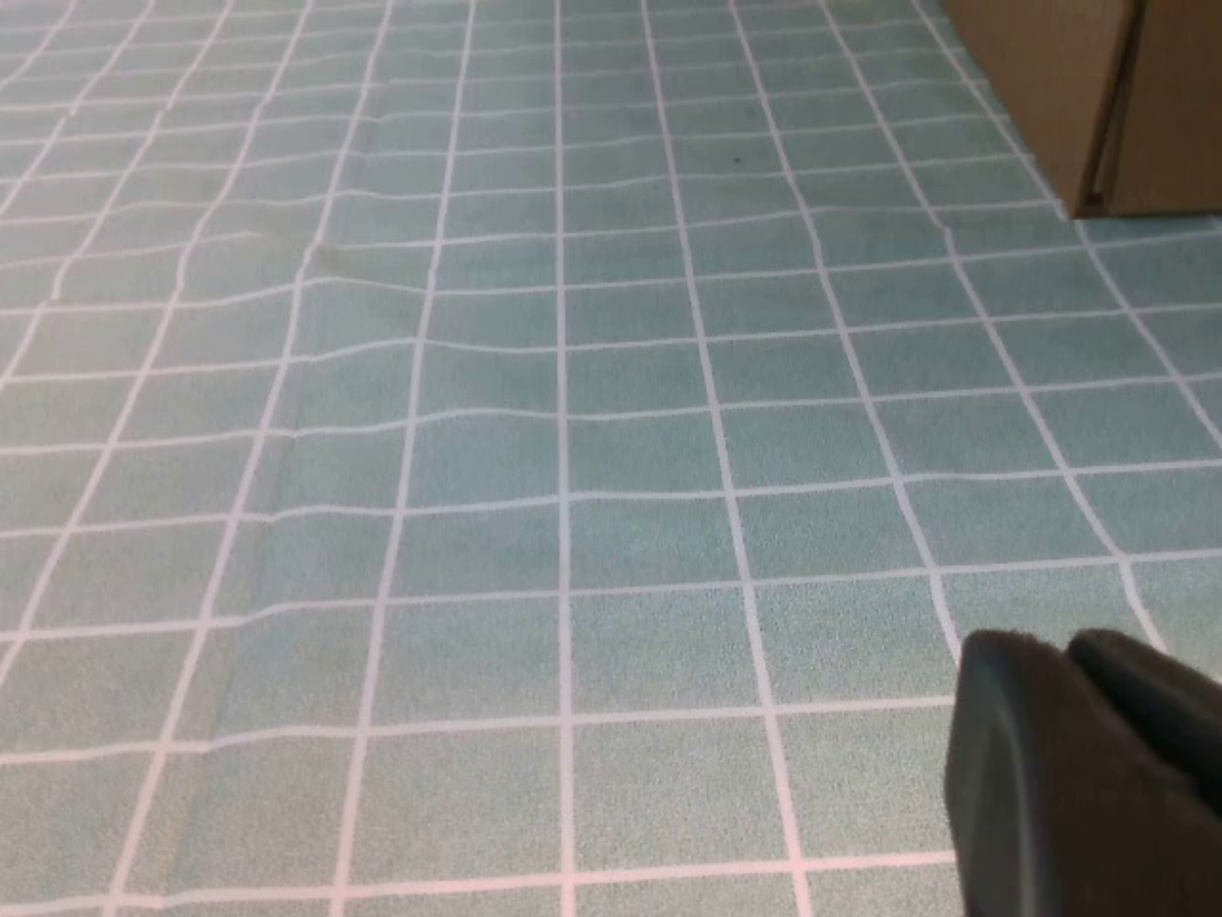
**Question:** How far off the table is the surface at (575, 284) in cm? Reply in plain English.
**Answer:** It's 0.0 cm up.

